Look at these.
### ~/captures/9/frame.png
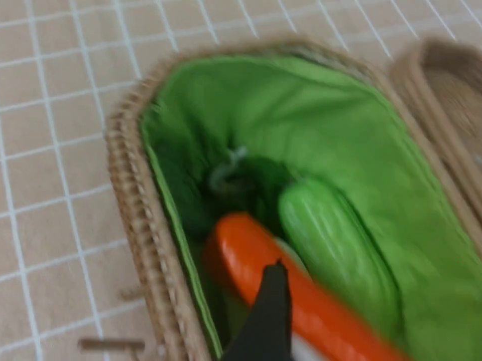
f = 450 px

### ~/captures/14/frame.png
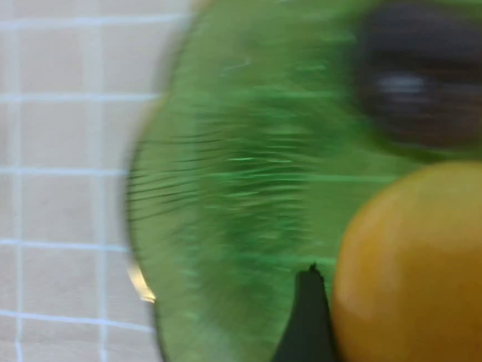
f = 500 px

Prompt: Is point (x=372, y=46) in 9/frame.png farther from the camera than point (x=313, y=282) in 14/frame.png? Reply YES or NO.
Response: YES

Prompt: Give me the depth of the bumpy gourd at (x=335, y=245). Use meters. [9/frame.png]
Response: 0.309m

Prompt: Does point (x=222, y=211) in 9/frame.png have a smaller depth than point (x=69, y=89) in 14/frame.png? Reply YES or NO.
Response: NO

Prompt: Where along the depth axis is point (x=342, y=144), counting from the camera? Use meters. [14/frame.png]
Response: 0.235m

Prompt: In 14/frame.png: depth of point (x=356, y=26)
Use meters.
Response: 0.214m

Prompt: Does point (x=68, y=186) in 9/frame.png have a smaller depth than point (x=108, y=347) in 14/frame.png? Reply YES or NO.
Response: NO

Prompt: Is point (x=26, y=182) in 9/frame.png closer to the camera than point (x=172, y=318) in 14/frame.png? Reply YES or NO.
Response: NO

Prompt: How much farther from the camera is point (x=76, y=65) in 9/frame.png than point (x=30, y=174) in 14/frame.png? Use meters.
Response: 0.154m

